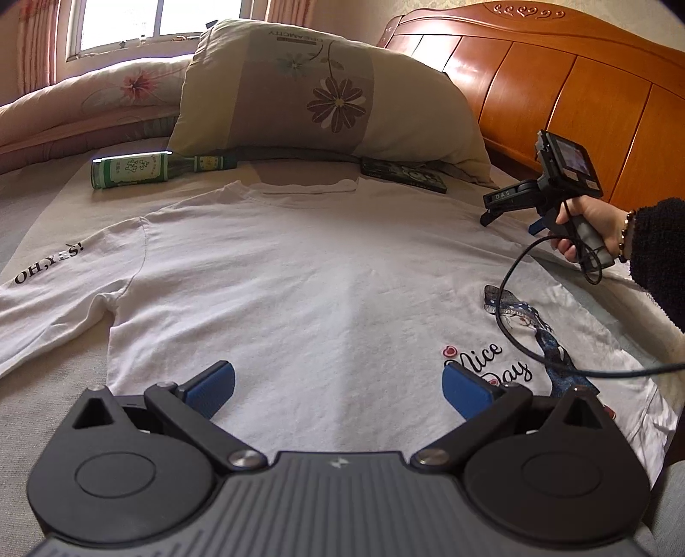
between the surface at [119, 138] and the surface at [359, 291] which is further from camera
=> surface at [119, 138]
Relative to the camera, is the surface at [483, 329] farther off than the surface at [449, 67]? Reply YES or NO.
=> NO
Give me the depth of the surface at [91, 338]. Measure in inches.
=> 7.1
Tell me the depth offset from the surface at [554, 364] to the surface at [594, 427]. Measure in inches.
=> -6.5
